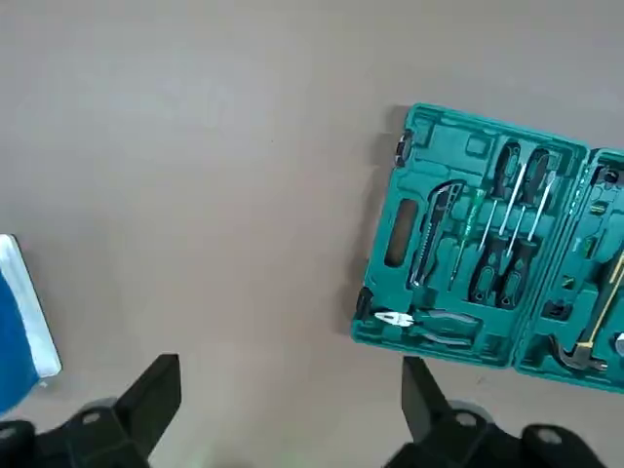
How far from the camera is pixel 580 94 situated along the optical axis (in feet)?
1.714

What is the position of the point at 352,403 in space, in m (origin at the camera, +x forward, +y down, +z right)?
(0.640, 0.278, 0.066)

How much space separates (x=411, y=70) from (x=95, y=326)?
24.47 inches

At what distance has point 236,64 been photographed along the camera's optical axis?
1.691ft

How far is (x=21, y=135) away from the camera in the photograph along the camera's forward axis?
1.763 ft

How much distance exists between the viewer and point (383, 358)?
62.1 cm

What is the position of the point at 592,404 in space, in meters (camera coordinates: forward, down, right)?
(0.640, 0.281, 0.475)

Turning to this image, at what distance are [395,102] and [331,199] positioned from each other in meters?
0.161

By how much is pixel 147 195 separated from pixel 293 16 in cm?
32.5

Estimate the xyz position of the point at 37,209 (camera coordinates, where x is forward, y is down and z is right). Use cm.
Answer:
(56.3, -4.5, -41.4)

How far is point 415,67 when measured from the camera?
0.516 meters

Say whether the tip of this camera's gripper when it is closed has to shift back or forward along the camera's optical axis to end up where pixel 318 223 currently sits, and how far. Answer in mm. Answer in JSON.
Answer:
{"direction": "forward", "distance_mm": 412}

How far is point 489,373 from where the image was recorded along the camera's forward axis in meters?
0.628

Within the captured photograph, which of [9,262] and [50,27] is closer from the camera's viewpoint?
[50,27]

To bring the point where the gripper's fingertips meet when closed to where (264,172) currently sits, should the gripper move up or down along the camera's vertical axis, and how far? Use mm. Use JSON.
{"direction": "up", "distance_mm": 148}

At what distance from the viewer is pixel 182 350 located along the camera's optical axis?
61.8cm

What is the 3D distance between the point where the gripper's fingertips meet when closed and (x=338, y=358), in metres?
0.489

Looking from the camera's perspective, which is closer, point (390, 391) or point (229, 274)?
point (229, 274)

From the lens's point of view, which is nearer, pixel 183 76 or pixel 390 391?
pixel 183 76

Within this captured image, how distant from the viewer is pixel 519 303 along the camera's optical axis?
0.562 meters

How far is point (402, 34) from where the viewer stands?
0.507m

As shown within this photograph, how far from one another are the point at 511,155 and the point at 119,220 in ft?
1.884

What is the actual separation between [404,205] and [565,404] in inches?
18.07

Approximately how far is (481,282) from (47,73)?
0.683 meters

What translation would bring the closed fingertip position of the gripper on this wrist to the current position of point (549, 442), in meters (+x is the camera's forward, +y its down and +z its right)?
(-0.069, -0.004, 0.063)
